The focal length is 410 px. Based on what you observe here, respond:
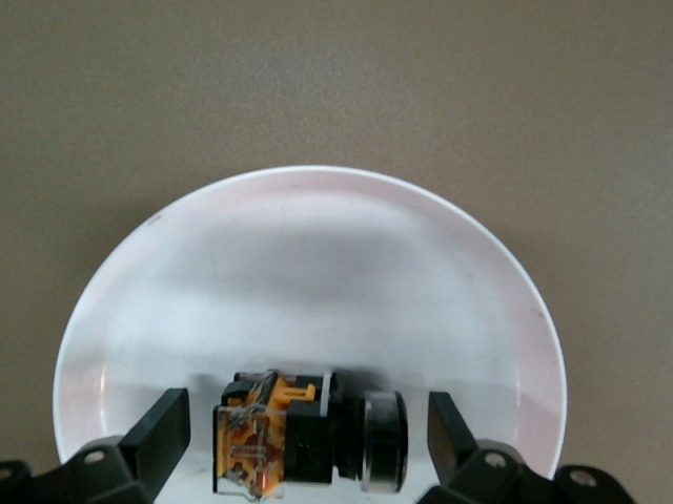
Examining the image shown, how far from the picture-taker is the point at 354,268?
0.157m

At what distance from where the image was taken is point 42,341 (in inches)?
6.32

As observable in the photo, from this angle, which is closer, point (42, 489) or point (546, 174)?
point (42, 489)

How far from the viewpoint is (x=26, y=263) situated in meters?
0.156

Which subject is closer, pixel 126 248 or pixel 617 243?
pixel 126 248

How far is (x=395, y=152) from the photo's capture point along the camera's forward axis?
0.505ft

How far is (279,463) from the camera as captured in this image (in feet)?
0.455

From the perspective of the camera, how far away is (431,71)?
15.0 centimetres

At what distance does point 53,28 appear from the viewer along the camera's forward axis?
0.143 meters

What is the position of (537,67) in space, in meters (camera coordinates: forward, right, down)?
(0.151, 0.074, -0.070)

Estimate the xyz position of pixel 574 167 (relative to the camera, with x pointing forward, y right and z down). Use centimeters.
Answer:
(15.7, 9.2, -3.4)

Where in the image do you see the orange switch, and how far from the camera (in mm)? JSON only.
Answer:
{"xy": [310, 431], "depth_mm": 137}

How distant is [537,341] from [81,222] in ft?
0.582

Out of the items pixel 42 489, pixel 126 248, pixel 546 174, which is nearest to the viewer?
pixel 42 489

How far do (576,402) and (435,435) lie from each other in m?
0.078

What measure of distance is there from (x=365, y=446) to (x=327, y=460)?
1.4 centimetres

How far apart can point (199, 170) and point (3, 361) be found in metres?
0.111

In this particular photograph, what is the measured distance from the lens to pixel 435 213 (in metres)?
0.143
